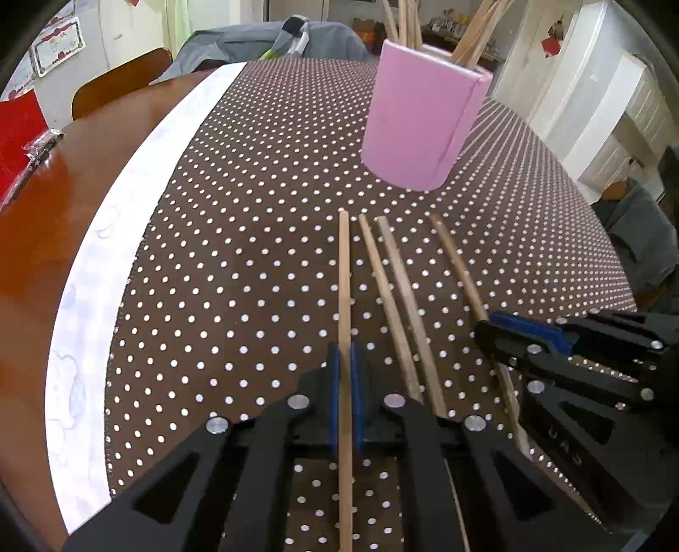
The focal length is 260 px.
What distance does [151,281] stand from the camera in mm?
130

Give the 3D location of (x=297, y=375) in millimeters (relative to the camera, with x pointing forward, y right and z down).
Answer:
(120, -21, 44)

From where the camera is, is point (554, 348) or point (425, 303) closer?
point (554, 348)

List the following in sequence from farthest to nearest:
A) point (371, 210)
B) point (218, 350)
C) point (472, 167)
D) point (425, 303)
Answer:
point (472, 167) > point (371, 210) > point (425, 303) > point (218, 350)

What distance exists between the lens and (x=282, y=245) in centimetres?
15.3

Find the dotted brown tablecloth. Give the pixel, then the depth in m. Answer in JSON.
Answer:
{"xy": [255, 255], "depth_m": 0.148}

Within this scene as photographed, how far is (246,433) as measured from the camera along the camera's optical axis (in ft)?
0.220

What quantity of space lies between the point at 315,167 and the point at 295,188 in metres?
0.029

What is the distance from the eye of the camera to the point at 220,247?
0.147 meters

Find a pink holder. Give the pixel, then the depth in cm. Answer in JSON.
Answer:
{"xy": [420, 123], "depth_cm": 13.7}

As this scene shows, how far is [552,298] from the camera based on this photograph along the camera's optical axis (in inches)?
6.40

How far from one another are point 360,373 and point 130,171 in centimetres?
26.8

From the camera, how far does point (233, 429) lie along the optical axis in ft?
0.218

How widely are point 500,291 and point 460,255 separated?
0.038 meters

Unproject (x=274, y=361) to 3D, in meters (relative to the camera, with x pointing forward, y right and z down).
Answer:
(0.121, -0.033, 0.038)

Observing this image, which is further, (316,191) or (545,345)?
(316,191)

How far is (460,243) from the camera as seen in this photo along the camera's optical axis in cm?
17.2

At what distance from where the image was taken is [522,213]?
0.205 metres

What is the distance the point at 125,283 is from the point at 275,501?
15.9 centimetres
